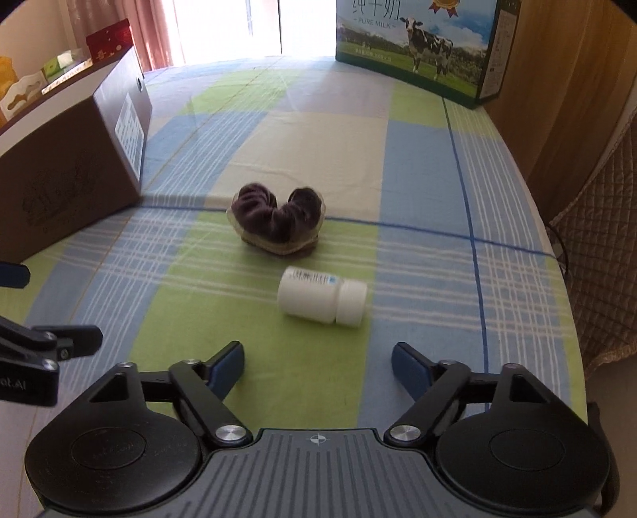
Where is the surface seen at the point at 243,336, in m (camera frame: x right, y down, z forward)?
(-0.044, 0.036, 0.172)

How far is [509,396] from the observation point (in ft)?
0.215

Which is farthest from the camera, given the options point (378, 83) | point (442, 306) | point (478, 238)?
point (378, 83)

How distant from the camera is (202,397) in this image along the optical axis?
73 mm

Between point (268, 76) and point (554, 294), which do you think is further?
point (268, 76)

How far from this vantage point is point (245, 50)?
1.303 m

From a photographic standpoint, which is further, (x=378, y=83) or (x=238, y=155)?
(x=378, y=83)

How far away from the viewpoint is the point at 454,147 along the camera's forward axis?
280mm

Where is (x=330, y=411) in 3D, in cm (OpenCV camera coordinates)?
(0.7, 7.2, 14.6)

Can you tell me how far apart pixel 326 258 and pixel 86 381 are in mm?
192

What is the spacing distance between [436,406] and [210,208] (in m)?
0.223

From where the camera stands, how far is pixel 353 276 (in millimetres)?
194

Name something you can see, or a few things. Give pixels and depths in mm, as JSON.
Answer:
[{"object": "dark purple scrunchie", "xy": [276, 222], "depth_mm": 176}, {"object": "checked worktop", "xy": [426, 191], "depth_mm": 239}, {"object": "white bottle", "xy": [321, 296], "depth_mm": 160}]

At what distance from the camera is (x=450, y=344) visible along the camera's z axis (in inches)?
6.52

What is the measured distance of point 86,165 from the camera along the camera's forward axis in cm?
18.6

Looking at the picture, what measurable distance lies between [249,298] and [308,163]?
144 mm

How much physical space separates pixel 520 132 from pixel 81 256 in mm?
814

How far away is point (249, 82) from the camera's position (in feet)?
1.290
